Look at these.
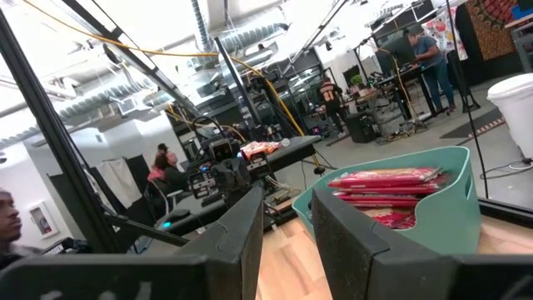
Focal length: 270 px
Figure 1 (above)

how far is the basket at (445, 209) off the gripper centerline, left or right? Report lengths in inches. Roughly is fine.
right: 8 inches
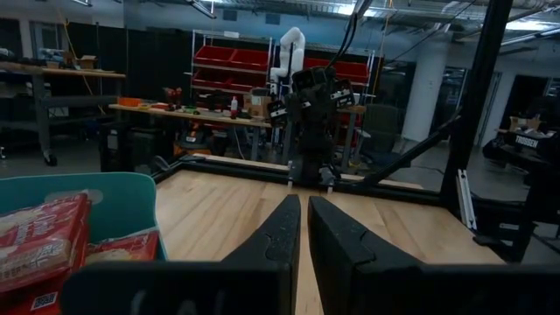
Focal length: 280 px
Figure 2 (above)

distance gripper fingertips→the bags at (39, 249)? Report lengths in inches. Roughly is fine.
about 9 inches
